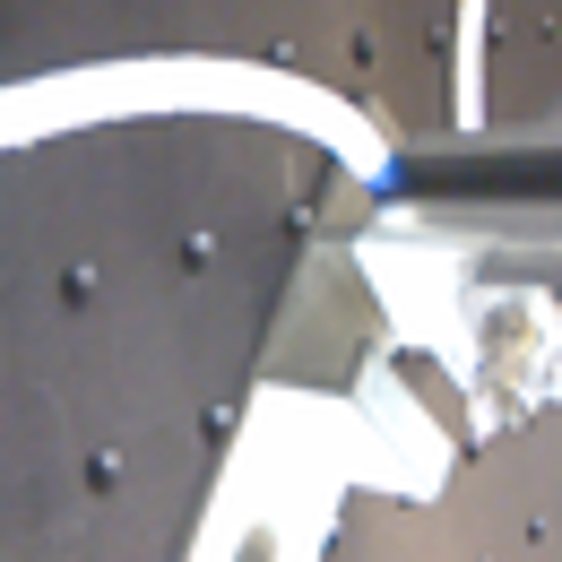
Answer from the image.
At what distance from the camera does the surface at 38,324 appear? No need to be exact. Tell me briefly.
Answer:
About 15 centimetres from the camera.
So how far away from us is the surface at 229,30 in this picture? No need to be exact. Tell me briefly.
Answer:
About 17 centimetres from the camera.
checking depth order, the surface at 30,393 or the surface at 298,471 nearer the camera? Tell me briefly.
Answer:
The surface at 30,393, it seems.
